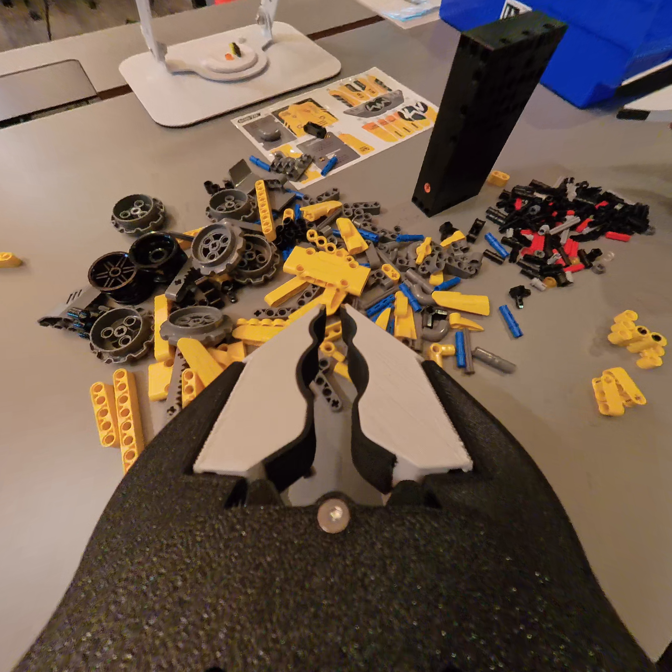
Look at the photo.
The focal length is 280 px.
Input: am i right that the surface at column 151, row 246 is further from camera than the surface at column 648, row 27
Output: no
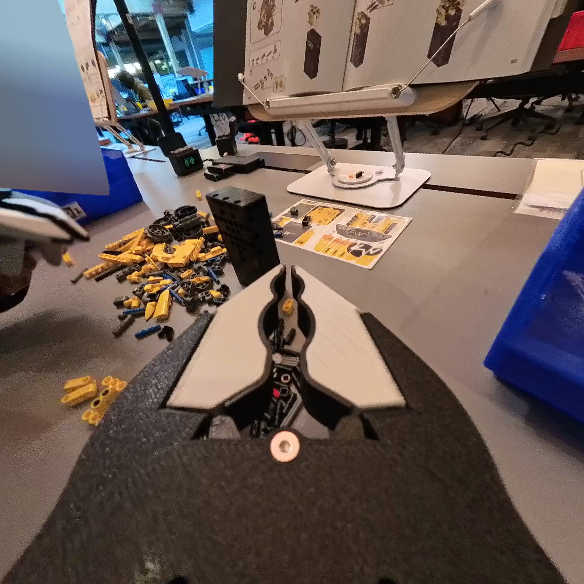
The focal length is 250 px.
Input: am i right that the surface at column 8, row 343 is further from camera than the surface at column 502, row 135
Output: no
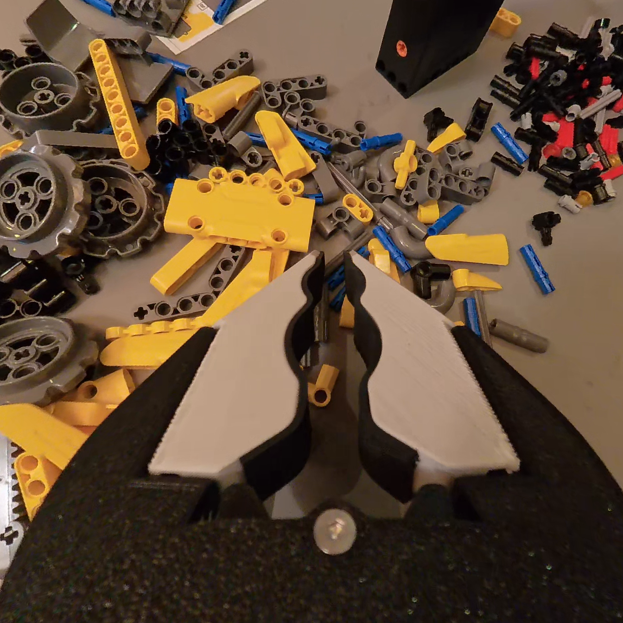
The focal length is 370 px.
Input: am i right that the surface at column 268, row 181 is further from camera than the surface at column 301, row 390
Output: yes
